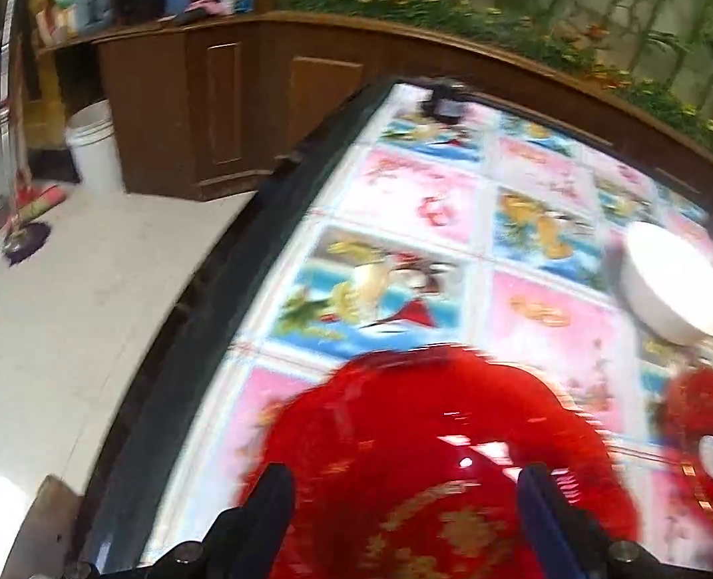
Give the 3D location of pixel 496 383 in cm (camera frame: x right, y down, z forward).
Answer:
(7.8, 5.2, 21.5)

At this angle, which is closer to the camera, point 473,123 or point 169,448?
point 169,448

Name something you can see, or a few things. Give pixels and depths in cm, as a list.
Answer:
- pink-and-blue pictured cloth (381,284): 30.8 cm

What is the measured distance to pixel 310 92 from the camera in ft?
4.257

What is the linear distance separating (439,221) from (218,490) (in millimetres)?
288

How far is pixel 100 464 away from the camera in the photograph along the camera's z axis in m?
0.199

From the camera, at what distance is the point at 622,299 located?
33.7 cm

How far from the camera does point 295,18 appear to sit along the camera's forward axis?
3.602ft

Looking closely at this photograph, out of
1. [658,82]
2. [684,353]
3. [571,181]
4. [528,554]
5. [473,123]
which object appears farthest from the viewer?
[658,82]

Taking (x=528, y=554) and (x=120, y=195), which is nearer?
(x=528, y=554)

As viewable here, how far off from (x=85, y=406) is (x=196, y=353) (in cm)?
99.6

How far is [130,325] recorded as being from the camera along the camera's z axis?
1.136m

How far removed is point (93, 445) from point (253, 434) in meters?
0.972

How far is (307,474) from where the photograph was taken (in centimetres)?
18.1

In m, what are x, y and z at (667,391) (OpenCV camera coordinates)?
(0.266, 0.078, 0.269)

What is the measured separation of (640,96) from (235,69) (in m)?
1.344

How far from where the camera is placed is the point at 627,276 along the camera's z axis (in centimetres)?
31.6

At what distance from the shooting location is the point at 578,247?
38.0cm
